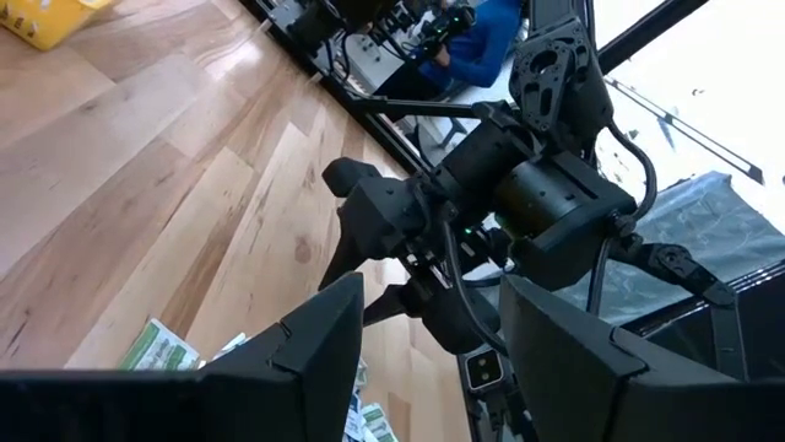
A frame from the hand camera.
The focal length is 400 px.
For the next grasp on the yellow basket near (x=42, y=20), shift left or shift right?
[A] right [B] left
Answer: [B] left
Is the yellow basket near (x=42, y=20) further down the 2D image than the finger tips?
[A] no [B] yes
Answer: [A] no
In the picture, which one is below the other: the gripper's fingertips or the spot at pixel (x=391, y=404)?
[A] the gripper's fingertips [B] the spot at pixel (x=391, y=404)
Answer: [B] the spot at pixel (x=391, y=404)
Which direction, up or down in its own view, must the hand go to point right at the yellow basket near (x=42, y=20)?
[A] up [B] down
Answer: [A] up
